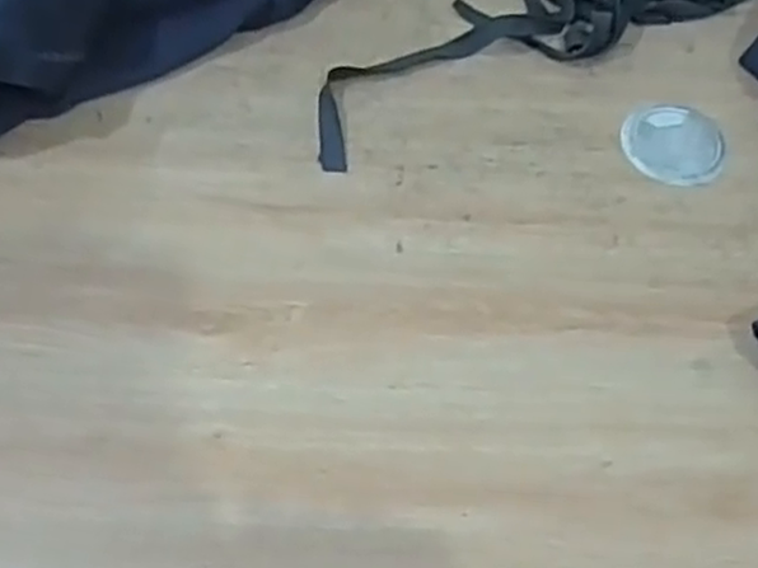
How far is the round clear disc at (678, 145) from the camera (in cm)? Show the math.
Endpoints: (620, 145), (724, 145)
Real size ≈ 6.6 cm
Size in pixels = 724 − 620 = 104 px
Focal length ≈ 890 px
Distance = focal length × real size / size in pixels = 890 × 6.6 / 104 = 56.5 cm
